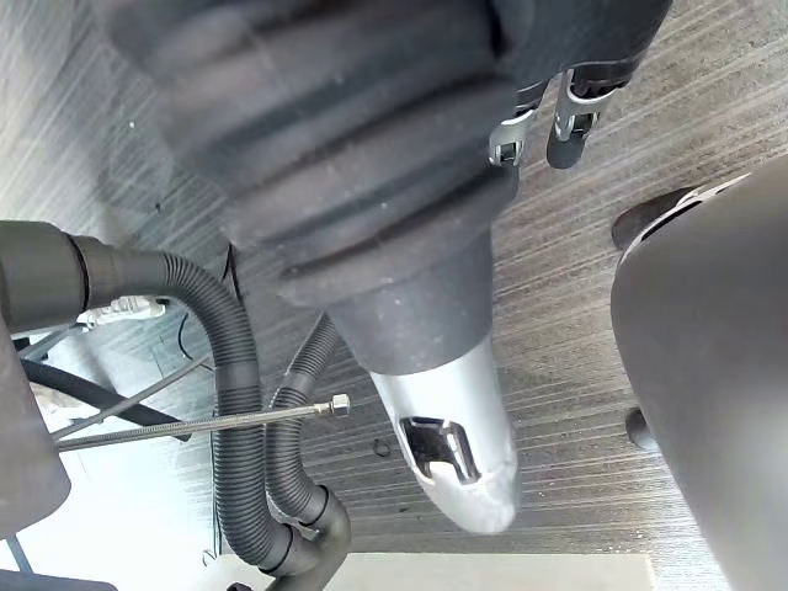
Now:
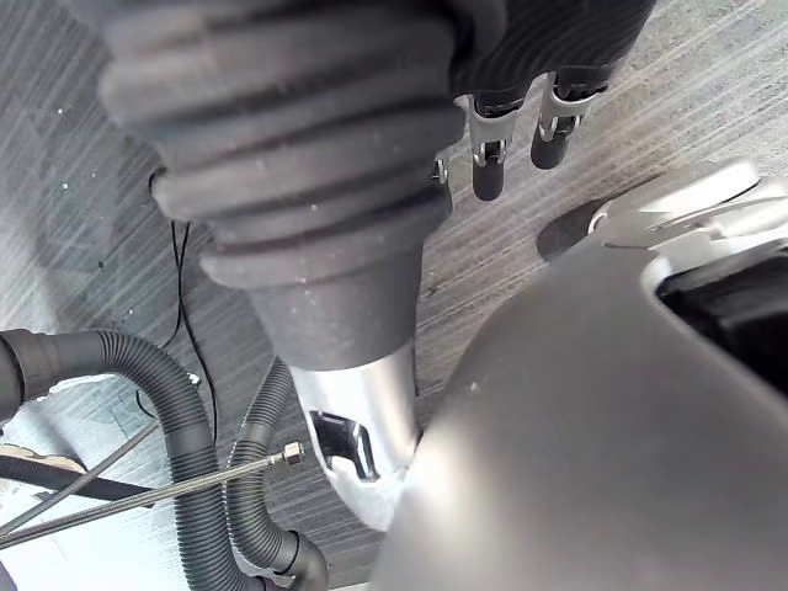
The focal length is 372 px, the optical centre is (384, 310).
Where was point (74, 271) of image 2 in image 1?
[131, 210]
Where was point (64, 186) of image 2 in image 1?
[131, 124]
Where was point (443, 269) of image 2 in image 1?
[503, 246]
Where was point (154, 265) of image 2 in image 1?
[208, 212]
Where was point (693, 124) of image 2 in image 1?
out of view
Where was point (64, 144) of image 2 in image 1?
[135, 83]
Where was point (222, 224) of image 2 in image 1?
on the gripper
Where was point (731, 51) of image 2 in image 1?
out of view
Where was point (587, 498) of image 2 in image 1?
out of view
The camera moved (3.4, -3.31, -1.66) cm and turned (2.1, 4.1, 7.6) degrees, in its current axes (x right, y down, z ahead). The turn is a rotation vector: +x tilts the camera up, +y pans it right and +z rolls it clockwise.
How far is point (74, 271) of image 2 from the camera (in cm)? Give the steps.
Match in image 1: (131, 210)
Lens distortion: small
With the camera's turn undone = (131, 210) rotated by (-2.1, -4.1, -7.6) degrees = (81, 257)
Shift in y = 257 - 271 = -14 px
Pixels from centre = 257 - 310 = -53 px
Depth = (focal length * move down - pixels from centre * move ahead) / shift = (372 * (-3.31) - (-53) * (-1.66)) / (-14) = (-1231.32 - 87.98) / (-14) = -1319.3 / (-14) = 94.2 cm
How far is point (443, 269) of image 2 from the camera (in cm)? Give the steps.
Match in image 1: (503, 246)
Lens distortion: small
With the camera's turn undone = (503, 246) rotated by (-2.1, -4.1, -7.6) degrees = (465, 248)
Shift in x = 465 - 443 = 22 px
Pixels from centre = 465 - 384 = 81 px
Depth = (focal length * move right - pixels from centre * move ahead) / shift = (372 * 3.4 - 81 * (-1.66)) / 22 = (1264.8 - (-134.46)) / 22 = 1399.26 / 22 = 63.6 cm
